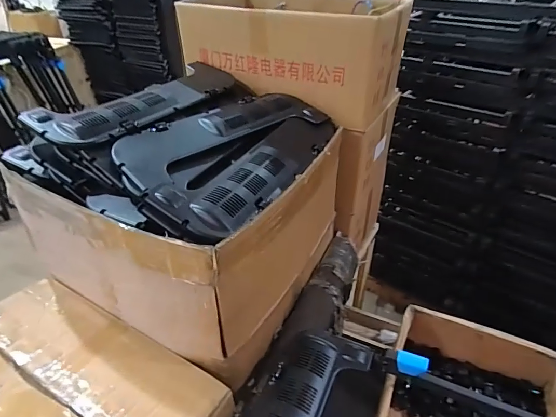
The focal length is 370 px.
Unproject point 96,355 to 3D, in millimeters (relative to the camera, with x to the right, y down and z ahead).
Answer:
(-344, 279, 710)

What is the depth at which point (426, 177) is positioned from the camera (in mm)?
1715

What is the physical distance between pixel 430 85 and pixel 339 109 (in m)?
0.627

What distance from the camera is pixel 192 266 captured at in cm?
57.5

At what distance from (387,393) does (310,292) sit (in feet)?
0.943

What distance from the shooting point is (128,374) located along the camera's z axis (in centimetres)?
67.8

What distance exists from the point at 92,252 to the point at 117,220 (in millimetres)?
170

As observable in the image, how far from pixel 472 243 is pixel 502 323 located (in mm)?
362

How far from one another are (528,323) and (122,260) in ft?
5.127

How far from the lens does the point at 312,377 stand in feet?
2.267

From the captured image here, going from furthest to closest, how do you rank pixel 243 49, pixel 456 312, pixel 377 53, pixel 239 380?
pixel 456 312 > pixel 243 49 > pixel 377 53 > pixel 239 380

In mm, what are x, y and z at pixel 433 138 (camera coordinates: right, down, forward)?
(659, -294, 1582)

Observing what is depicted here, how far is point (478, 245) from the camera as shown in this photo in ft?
5.007

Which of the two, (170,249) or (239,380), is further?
(239,380)

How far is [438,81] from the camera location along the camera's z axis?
1.328 m

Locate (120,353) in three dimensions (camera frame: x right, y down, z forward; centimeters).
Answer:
(-30.1, 27.8, 71.8)

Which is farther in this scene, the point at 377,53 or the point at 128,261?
the point at 377,53

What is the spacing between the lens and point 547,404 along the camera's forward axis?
2.693 ft

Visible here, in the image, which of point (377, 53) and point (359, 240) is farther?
point (359, 240)

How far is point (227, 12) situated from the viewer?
903 mm

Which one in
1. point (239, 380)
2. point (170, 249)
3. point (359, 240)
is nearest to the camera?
point (170, 249)

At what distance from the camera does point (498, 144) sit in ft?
4.160

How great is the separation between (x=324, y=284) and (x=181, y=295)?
1.395ft
